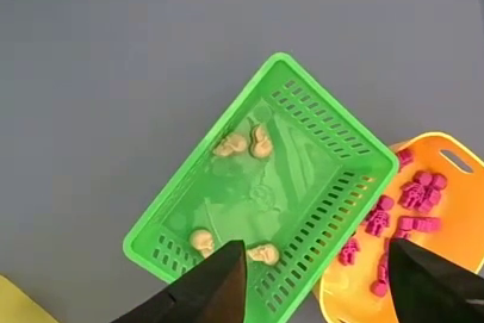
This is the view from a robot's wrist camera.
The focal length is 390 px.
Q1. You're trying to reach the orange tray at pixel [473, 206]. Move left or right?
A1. right

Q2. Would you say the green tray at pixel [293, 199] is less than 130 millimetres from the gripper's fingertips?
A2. nope

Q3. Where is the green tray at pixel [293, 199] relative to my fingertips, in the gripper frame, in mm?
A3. right: 1 millimetre / down: 50 millimetres / forward: 186 millimetres

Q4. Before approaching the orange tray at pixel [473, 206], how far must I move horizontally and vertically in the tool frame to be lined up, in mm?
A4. right: 143 millimetres / down: 58 millimetres

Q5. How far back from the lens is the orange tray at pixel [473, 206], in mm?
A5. around 308 millimetres

